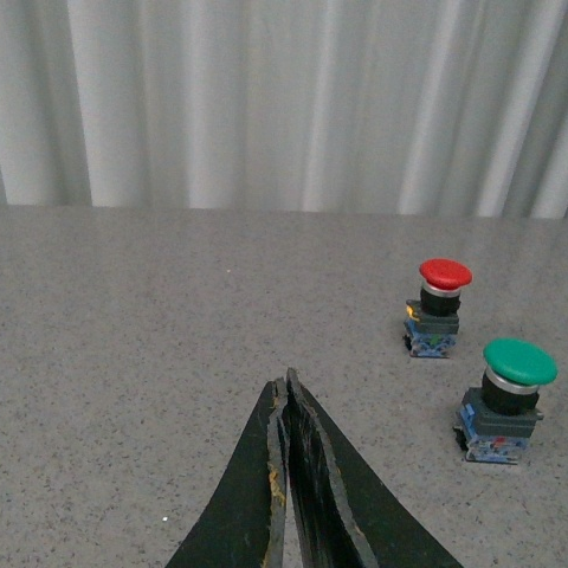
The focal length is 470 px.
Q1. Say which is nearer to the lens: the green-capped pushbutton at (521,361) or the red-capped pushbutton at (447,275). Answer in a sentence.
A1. Out of the green-capped pushbutton at (521,361) and the red-capped pushbutton at (447,275), closest to the camera is the green-capped pushbutton.

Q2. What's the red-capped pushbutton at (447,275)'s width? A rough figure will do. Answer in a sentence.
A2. The physical width of the red-capped pushbutton at (447,275) comes out to 36 mm.

